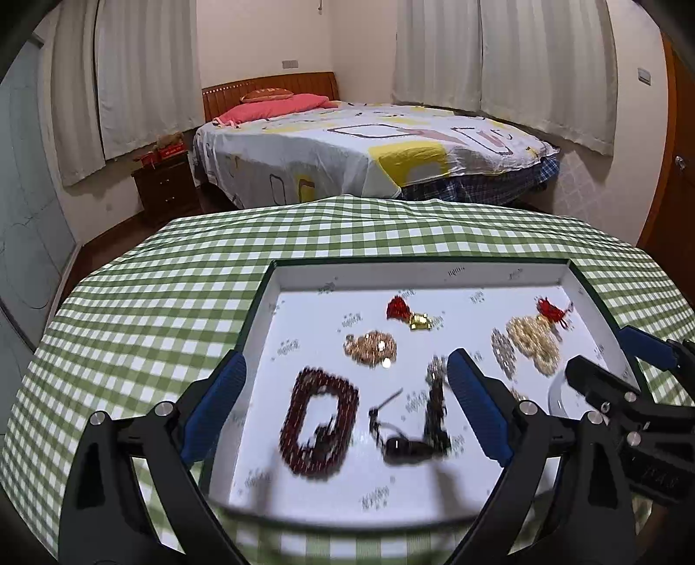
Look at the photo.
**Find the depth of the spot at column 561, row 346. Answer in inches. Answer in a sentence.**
The camera is separated from the spot at column 561, row 346 by 7.1 in.

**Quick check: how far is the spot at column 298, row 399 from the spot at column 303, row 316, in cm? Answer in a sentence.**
Taking depth into account, the spot at column 298, row 399 and the spot at column 303, row 316 are 8.3 cm apart.

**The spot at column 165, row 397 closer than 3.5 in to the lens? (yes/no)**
no

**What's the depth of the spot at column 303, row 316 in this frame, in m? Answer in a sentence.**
The z-distance from the camera to the spot at column 303, row 316 is 0.230 m.

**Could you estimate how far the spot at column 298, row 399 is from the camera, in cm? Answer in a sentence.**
Seen from the camera, the spot at column 298, row 399 lies at a depth of 16.2 cm.

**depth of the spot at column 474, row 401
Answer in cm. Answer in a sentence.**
Relative to the camera, the spot at column 474, row 401 sits at a depth of 8.1 cm.

